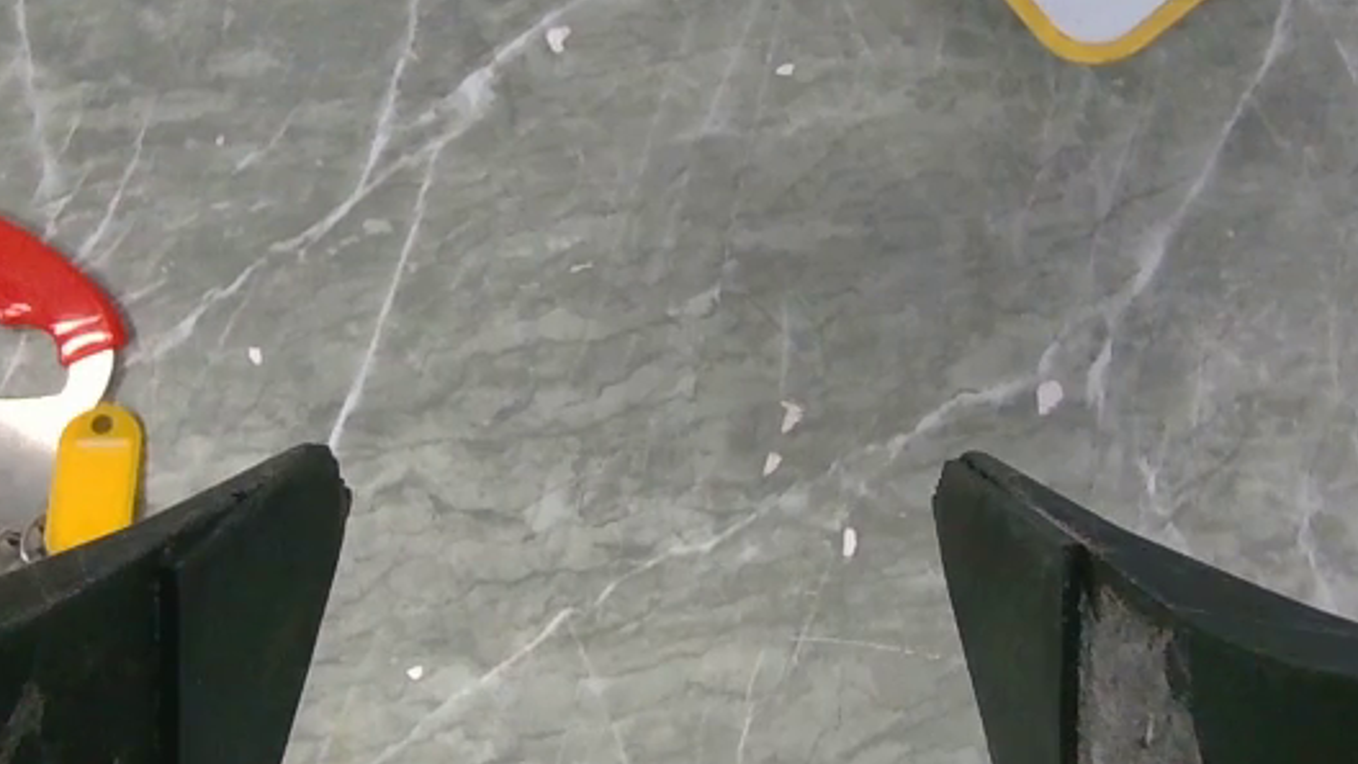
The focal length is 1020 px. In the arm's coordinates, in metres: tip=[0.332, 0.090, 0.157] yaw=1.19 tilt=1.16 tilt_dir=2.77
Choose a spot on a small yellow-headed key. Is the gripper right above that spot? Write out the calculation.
Small yellow-headed key: pixel (96, 469)
Where the gripper would land: (686, 545)
Gap right in the picture ≈ -0.172 m
Gap up in the picture ≈ 0.021 m
Picture right, in the arm's axes = (cos(yaw), sin(yaw)) = (cos(1.19), sin(1.19)) = (0.372, 0.928)
Picture up, in the arm's axes = (-sin(yaw), cos(yaw)) = (-0.928, 0.372)
Move = gap right × picture right + gap up × picture up = -0.172 × (0.372, 0.928) + 0.021 × (-0.928, 0.372) = (-0.083, -0.152) m
Target = tip + move = (0.332, 0.090) + (-0.083, -0.152) = (0.249, -0.062) m
Distance to move = √((-0.083)² + (-0.152)²) = 0.173 m
Lined up (within 0.02 m)? 0.173 ≥ 0.02, so no
